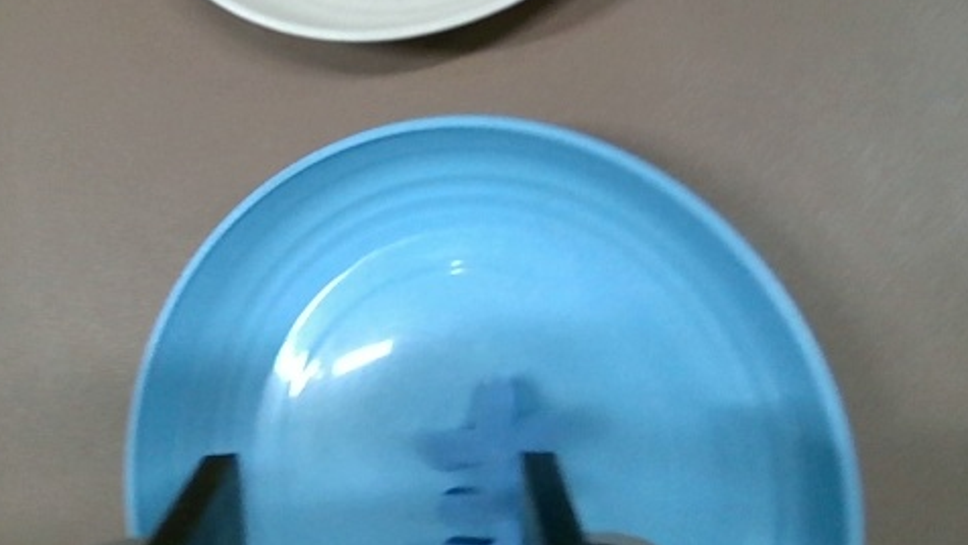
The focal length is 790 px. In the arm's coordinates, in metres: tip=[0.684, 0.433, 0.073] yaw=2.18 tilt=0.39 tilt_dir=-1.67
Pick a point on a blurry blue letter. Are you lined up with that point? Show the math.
Blurry blue letter: at (478, 462)
Where the gripper would land: (465, 432)
Offset right in the picture ≈ 0.004 m
Offset up in the picture ≈ -0.009 m
Picture right, in the arm's axes = (cos(yaw), sin(yaw)) = (cos(2.18), sin(2.18)) = (-0.572, 0.820)
Picture up, in the arm's axes = (-sin(yaw), cos(yaw)) = (-0.820, -0.572)
Move = offset right × picture right + offset up × picture up = 0.004 × (-0.572, 0.820) + (-0.009) × (-0.820, -0.572) = (0.005, 0.008) m
Goal = tip + move = (0.684, 0.433) + (0.005, 0.008) = (0.689, 0.441) m
Length of the move = √(0.005² + 0.008²) = 0.009 m
Lined up (within 0.02 m)? 0.009 < 0.02, so yes
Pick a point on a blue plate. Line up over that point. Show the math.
Blue plate: at (222, 318)
Where the gripper would land: (465, 432)
Offset right in the picture ≈ -0.073 m
Offset up in the picture ≈ 0.034 m
Picture right, in the arm's axes = (cos(yaw), sin(yaw)) = (cos(2.18), sin(2.18)) = (-0.572, 0.820)
Picture up, in the arm's axes = (-sin(yaw), cos(yaw)) = (-0.820, -0.572)
Move = offset right × picture right + offset up × picture up = -0.073 × (-0.572, 0.820) + 0.034 × (-0.820, -0.572) = (0.014, -0.079) m
Goal = tip + move = (0.684, 0.433) + (0.014, -0.079) = (0.698, 0.354) m
Length of the move = √(0.014² + (-0.079)²) = 0.080 m
Lined up before the move (within 0.02 m)? 0.080 ≥ 0.02, so no
